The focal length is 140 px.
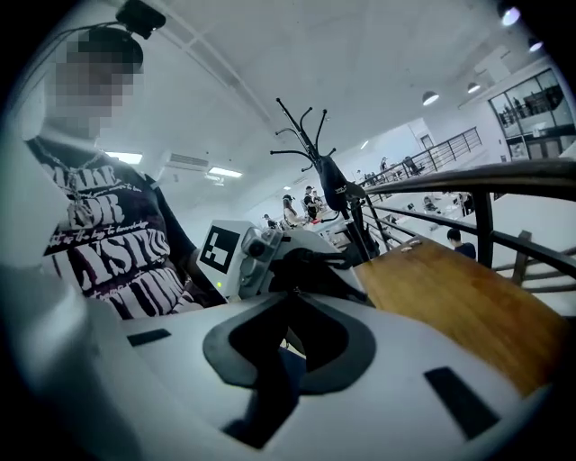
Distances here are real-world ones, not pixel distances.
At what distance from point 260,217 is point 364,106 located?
494.1cm

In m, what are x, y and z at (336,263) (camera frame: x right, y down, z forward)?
(0.041, 0.035, 0.121)

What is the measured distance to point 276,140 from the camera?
358.7 cm

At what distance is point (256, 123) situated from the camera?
2.713 meters

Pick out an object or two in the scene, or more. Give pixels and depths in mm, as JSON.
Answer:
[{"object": "case", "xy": [328, 274], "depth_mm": 122}, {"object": "coat rack", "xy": [314, 152], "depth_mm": 674}]

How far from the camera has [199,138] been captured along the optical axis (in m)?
2.228

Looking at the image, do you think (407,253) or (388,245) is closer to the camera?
(407,253)

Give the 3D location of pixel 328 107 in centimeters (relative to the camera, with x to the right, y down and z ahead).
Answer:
(90.8, -303.5, 277.6)

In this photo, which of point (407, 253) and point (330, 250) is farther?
point (407, 253)

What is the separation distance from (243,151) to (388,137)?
4921 millimetres

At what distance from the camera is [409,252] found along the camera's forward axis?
523 mm

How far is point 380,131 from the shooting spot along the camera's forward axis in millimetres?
3518

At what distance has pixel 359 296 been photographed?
0.101m

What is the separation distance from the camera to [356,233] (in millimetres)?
718

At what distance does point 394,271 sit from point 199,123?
133.86 inches

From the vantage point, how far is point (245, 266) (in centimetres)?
15.3

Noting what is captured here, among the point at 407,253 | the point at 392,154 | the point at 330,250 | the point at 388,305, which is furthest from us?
the point at 392,154

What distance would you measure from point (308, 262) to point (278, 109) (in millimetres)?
3682
